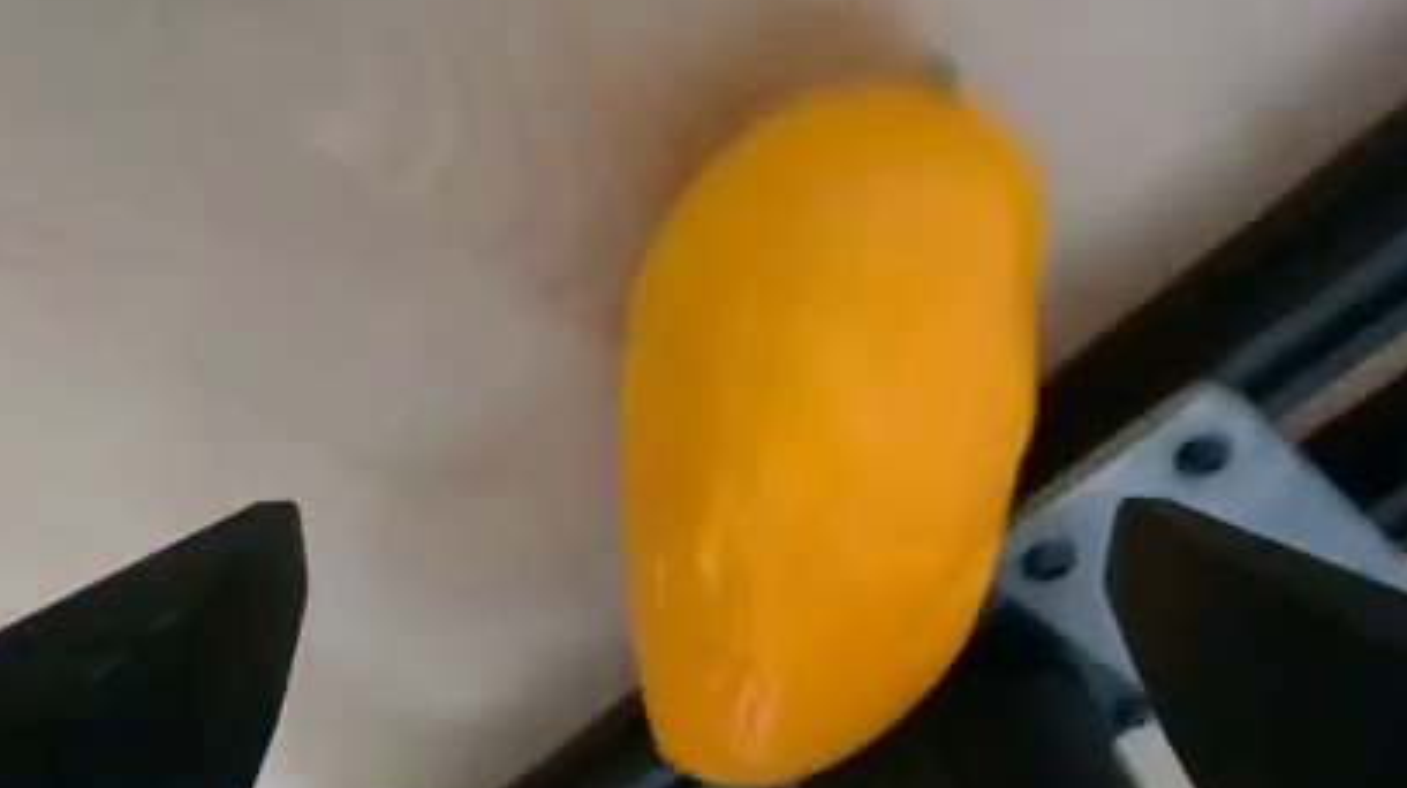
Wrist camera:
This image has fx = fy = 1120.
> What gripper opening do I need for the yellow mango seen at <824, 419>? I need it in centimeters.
5.8
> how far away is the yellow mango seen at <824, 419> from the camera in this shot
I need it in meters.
0.145
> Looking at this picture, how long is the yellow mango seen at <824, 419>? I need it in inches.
3.9
